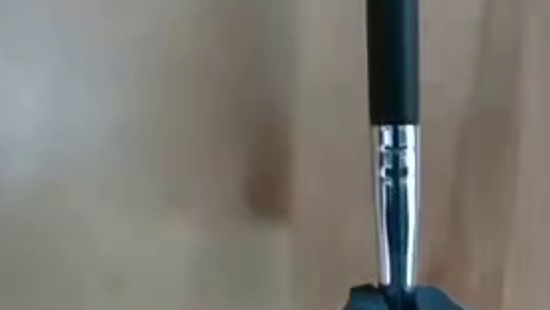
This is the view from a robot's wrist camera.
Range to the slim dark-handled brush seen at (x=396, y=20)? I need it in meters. ~0.10 m
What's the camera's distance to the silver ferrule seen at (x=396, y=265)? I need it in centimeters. ~10 cm
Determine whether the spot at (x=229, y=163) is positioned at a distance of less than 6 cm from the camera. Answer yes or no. no
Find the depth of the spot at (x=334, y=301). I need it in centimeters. ~11 cm
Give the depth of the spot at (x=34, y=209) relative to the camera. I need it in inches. ~4 in
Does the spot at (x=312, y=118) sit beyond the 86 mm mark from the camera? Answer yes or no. yes
